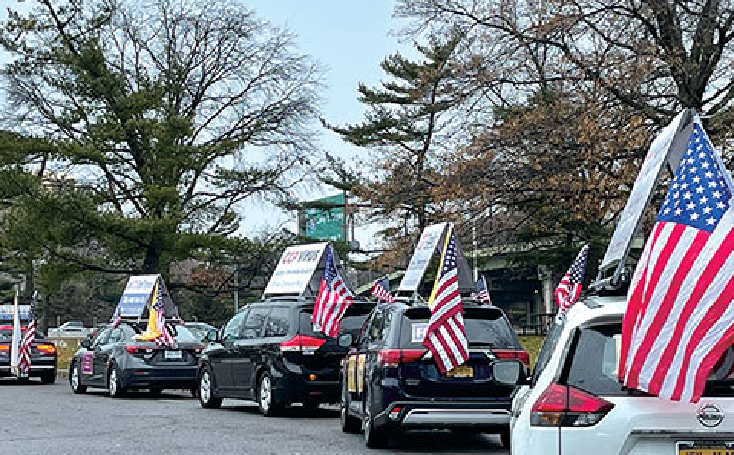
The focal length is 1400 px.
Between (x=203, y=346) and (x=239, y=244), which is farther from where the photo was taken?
(x=239, y=244)

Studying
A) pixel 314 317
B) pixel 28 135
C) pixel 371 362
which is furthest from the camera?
pixel 28 135

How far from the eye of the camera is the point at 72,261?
148 ft

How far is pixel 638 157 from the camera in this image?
30535mm

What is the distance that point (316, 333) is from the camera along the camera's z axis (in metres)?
20.2

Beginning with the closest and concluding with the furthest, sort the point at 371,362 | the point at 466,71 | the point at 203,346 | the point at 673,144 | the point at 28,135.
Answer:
the point at 673,144 → the point at 371,362 → the point at 203,346 → the point at 466,71 → the point at 28,135

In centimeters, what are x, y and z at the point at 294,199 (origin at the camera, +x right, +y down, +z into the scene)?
(-245, -94, 4779)

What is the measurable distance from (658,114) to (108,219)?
61.5 ft

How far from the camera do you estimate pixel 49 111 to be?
45.8 metres

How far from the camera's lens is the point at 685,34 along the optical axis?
32835mm

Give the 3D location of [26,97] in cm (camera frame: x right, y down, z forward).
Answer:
(-1106, -424, 4554)

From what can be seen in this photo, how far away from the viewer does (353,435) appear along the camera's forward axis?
17.5m

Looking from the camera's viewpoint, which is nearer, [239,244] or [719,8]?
[719,8]

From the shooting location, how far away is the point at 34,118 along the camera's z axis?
46143 millimetres

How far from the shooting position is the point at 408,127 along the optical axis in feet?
182

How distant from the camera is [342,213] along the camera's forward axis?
197ft

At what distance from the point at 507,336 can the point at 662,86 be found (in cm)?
1881

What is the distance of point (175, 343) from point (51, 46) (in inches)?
834

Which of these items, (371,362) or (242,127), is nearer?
(371,362)

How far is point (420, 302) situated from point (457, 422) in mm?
1499

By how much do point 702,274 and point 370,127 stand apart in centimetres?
4894

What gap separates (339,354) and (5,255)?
29194 millimetres

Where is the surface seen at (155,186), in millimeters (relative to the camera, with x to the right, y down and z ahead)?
(-6666, -1304, 44198)
